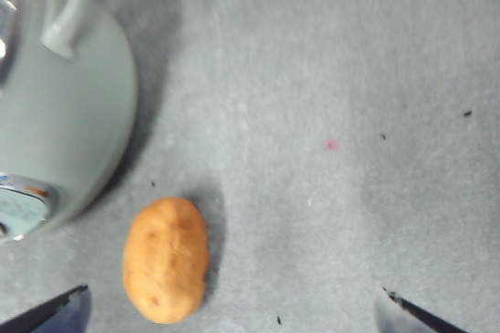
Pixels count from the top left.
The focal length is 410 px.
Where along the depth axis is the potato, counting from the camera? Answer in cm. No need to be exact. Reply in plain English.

The potato has a depth from the camera of 29 centimeters.

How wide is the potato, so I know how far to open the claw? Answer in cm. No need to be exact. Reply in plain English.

The estimated width of the potato is 6 centimeters.

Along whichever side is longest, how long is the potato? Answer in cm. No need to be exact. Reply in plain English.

The maximum extent of the potato is roughly 9 centimeters.

